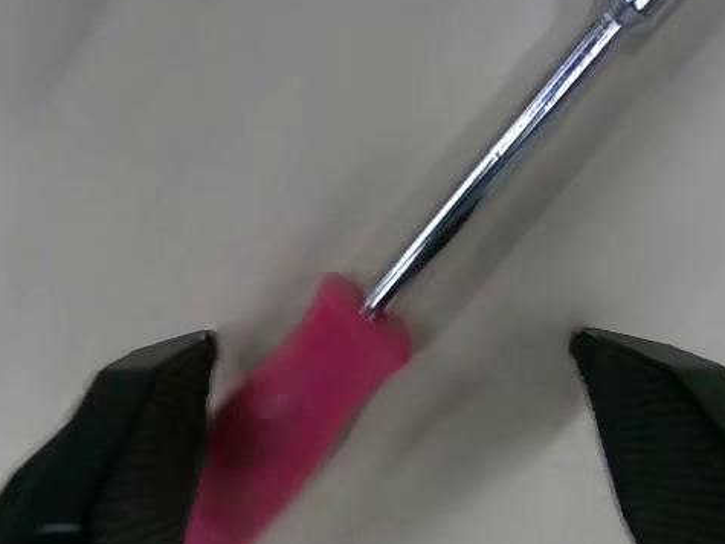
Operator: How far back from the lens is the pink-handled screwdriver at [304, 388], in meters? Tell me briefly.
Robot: In this image, the depth of the pink-handled screwdriver at [304, 388] is roughly 0.101 meters.
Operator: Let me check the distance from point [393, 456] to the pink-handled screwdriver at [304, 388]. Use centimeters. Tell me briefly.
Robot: A straight line from point [393, 456] to the pink-handled screwdriver at [304, 388] would be 2.3 centimeters long.
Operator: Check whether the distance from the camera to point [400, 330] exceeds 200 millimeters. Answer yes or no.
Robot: No.
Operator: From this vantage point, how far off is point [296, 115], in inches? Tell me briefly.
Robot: From the viewpoint of this photo, point [296, 115] is 3.9 inches away.
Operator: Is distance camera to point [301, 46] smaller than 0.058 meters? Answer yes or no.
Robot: No.
